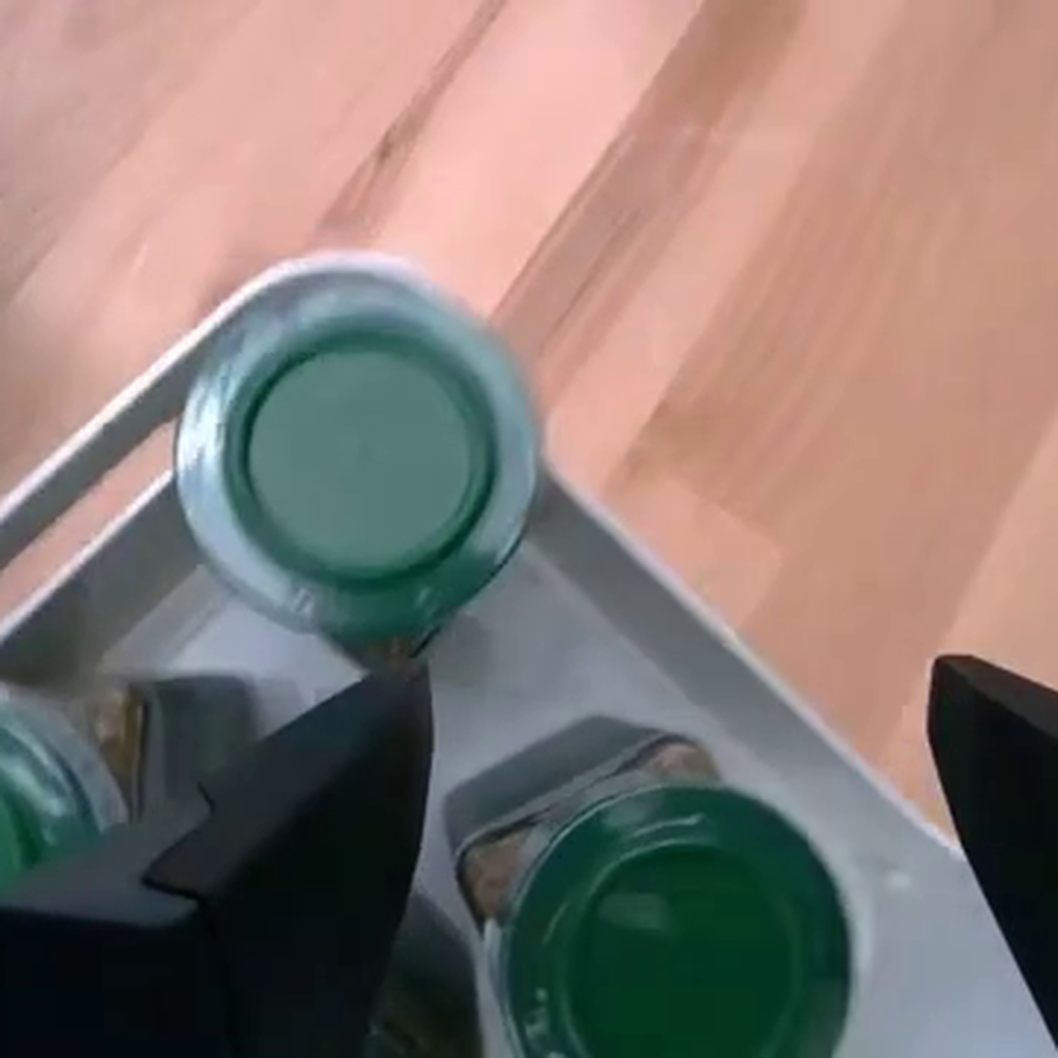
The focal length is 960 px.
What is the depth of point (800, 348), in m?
0.250
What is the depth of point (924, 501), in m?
0.251
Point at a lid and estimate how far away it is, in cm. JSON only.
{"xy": [674, 938], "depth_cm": 12.7}
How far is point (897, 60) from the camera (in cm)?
26.6
